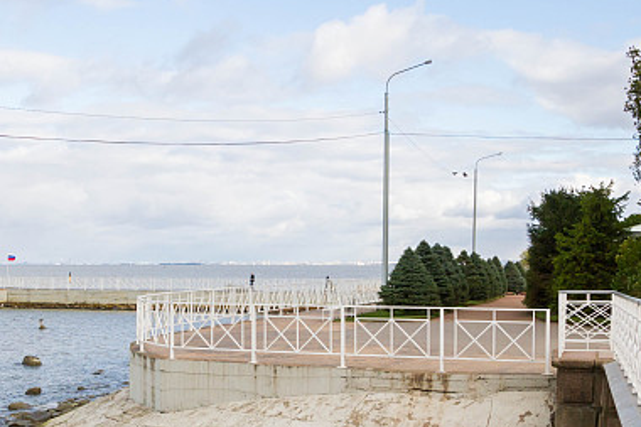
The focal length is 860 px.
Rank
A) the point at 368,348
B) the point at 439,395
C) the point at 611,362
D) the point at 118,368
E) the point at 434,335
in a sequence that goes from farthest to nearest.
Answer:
1. the point at 118,368
2. the point at 434,335
3. the point at 368,348
4. the point at 439,395
5. the point at 611,362

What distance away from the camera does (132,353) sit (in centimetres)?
1824

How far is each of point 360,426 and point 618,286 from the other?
19.9m

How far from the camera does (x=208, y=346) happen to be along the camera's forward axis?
1884cm

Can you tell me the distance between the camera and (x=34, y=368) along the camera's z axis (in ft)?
115

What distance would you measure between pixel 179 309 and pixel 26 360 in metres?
19.5

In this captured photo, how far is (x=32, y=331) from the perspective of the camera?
53.5 m

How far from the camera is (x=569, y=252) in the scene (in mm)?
33577

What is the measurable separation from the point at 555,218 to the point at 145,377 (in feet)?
83.3

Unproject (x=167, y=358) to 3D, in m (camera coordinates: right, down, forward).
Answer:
(-3.06, 2.91, 16.83)

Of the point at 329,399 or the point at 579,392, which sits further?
the point at 329,399

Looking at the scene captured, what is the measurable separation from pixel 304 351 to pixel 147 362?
10.6 feet

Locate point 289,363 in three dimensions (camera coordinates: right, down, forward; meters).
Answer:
(-0.60, 2.84, 16.07)

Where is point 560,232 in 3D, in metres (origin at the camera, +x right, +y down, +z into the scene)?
(9.85, 0.85, 37.15)

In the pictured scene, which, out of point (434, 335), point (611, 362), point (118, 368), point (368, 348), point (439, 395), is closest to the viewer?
point (611, 362)

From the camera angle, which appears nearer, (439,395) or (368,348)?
(439,395)

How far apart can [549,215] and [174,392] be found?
2591cm

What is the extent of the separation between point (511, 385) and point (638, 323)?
5238 millimetres

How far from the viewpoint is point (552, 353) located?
60.0 ft

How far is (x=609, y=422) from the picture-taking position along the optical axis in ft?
39.9

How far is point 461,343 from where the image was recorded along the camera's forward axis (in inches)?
883

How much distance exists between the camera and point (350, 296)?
41452 mm
